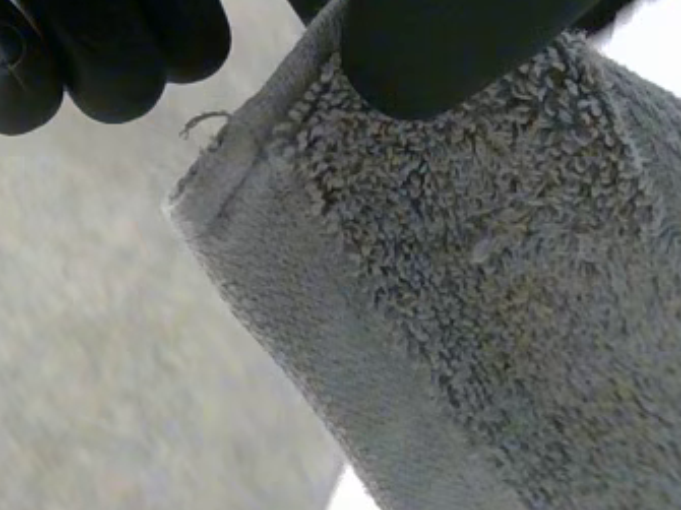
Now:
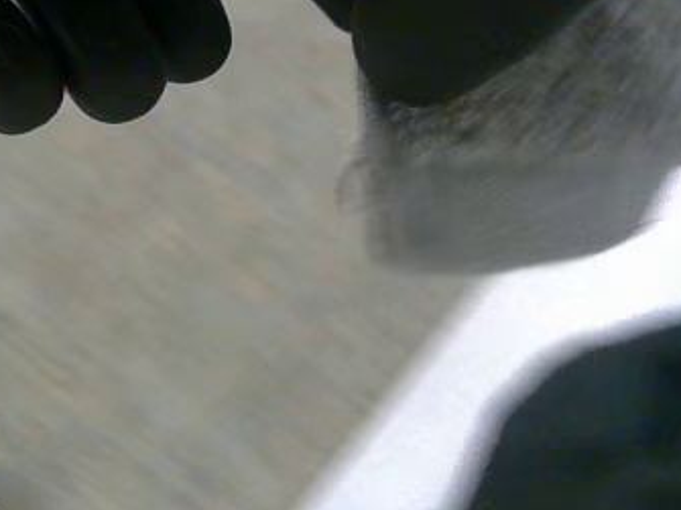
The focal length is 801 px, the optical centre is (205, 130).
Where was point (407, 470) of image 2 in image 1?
out of view
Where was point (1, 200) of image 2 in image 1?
out of view
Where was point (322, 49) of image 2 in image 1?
[162, 325]
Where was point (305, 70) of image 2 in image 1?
[152, 346]
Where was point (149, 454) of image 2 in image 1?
out of view
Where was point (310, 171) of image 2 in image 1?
[173, 432]
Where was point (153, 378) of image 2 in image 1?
out of view
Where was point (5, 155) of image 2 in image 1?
out of view
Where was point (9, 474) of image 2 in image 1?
out of view
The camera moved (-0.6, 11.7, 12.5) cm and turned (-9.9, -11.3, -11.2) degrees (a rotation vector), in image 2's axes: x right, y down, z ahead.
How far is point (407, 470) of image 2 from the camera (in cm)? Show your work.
Same point in image 1: out of view, so can't triangulate
Depth by eye ≈ 56.1 cm
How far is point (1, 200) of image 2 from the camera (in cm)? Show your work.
Same point in image 1: out of view, so can't triangulate
Depth by eye ≈ 60.3 cm
